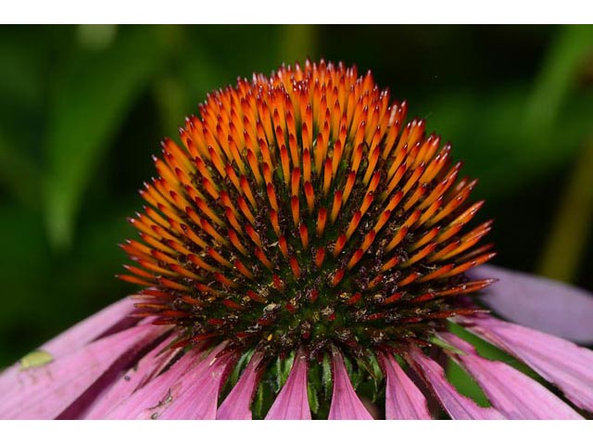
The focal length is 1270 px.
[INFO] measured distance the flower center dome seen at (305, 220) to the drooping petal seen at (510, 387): 26 mm.
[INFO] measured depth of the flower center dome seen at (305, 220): 129 mm.
